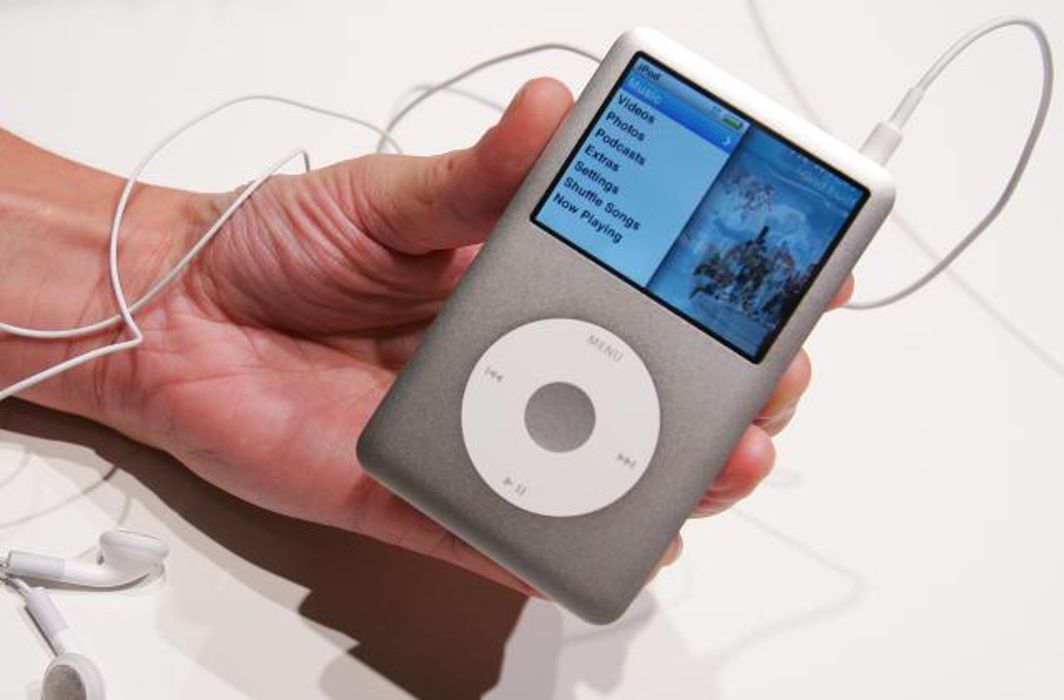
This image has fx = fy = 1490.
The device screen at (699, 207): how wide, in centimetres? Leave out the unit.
5.1
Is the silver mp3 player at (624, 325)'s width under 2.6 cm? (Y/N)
N.
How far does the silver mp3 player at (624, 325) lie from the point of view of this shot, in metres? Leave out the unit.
0.283
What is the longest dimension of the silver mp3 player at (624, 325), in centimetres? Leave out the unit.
10.1
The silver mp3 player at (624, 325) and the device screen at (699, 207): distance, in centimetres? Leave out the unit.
2.7
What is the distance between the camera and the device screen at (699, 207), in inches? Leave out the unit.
11.2
